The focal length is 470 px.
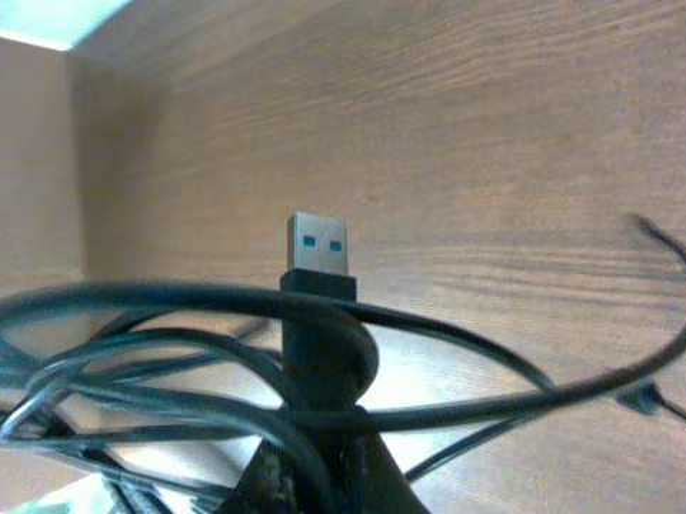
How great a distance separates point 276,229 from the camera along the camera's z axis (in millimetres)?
509

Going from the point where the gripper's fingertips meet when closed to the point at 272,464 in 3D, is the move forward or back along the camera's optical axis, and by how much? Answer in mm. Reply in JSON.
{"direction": "back", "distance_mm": 28}

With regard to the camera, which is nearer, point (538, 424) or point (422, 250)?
point (538, 424)

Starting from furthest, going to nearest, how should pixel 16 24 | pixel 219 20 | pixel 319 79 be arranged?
pixel 16 24, pixel 219 20, pixel 319 79

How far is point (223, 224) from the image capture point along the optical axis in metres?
0.571

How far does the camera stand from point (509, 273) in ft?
1.141

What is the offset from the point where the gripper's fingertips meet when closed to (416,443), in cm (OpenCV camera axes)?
(6.7, 13.1, 31.8)

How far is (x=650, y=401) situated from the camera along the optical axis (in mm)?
295

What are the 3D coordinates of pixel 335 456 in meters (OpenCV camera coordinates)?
(-0.001, 0.032, 0.073)

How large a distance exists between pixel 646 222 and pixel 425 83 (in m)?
0.195

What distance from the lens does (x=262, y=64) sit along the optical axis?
505mm

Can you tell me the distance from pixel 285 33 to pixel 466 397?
1.297 ft

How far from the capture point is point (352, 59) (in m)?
0.427

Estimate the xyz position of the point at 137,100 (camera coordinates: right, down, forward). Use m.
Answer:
(-0.306, -0.234, 0.685)

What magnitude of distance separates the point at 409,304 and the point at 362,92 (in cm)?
19.7

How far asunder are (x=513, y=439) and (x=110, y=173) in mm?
714

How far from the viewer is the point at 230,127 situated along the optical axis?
0.548 m

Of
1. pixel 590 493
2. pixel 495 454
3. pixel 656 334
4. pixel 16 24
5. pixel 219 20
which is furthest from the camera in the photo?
pixel 16 24

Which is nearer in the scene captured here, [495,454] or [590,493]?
[590,493]

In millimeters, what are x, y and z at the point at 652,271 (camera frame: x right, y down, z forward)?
(193, 9, 289)

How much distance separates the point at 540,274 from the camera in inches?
13.12

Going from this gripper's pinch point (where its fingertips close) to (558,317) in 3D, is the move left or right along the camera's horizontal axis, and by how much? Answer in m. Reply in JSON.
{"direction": "right", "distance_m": 0.153}

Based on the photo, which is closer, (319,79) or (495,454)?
(495,454)

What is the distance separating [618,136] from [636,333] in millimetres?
127

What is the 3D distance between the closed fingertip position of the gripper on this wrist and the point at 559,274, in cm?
27.7

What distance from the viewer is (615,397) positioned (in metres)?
0.308

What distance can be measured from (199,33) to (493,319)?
49.2 cm
